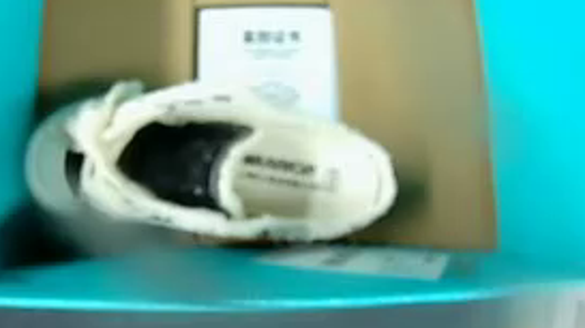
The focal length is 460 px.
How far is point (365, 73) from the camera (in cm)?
34.5
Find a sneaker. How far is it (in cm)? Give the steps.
Position in the image: (198, 157)
Edges: (202, 235), (223, 89)
Size in pixels = √((223 − 202)² + (235 − 89)²) = 148 px
Physical size ≈ 8.3 cm
Distance = focal length × physical size / size in pixels = 460 × 8.3 / 148 = 25.8 cm
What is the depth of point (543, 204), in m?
0.279
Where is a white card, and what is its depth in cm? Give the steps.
Position in the image: (273, 50)
Edges: (198, 63), (335, 63)
Size in pixels = 335 − 198 = 137 px
Physical size ≈ 11.0 cm
Distance = focal length × physical size / size in pixels = 460 × 11.0 / 137 = 36.9 cm
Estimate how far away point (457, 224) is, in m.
0.344
